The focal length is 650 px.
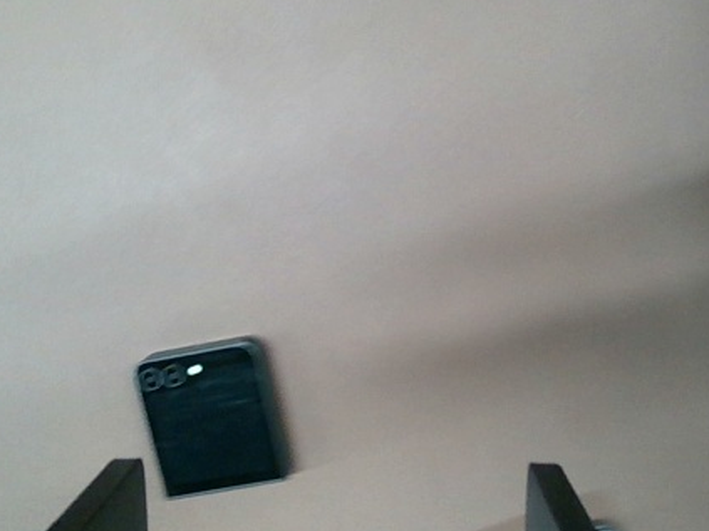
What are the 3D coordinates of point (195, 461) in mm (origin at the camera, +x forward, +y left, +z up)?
(375, 90, -111)

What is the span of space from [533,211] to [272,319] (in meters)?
0.15

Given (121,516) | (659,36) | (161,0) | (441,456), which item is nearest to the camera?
(121,516)

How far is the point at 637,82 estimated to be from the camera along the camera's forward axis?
32.5 centimetres

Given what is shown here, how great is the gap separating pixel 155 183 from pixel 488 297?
193 mm

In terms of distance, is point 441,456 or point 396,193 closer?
point 396,193

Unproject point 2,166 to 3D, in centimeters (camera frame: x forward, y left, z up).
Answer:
(36.6, 19.6, 5.5)

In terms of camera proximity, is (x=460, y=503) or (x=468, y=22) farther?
(x=460, y=503)

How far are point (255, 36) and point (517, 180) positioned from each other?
6.22 inches

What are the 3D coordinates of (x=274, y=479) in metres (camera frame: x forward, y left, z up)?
(0.373, 0.045, -0.121)

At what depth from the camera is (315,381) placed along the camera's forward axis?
0.37 metres

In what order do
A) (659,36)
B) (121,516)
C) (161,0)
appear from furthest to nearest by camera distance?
(161,0) > (659,36) > (121,516)

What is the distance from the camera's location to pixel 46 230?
37.0 centimetres

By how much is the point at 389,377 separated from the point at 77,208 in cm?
19.8

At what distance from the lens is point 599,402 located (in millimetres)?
356

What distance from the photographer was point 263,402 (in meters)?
0.36

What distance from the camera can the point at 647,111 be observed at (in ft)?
1.07

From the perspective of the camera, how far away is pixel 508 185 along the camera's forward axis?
34.1 centimetres

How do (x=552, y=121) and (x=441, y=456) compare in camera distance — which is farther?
(x=441, y=456)

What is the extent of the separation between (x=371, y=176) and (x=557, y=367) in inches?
5.77

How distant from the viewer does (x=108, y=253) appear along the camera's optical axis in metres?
0.37

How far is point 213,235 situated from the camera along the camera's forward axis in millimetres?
361

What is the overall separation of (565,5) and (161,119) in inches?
8.72
